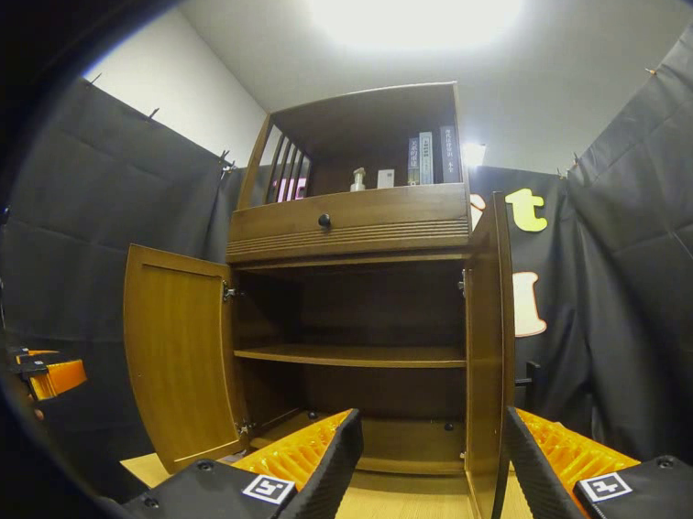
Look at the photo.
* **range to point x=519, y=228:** 48.1 inches
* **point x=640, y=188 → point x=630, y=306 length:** 18.2 inches
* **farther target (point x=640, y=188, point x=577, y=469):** Point x=640, y=188
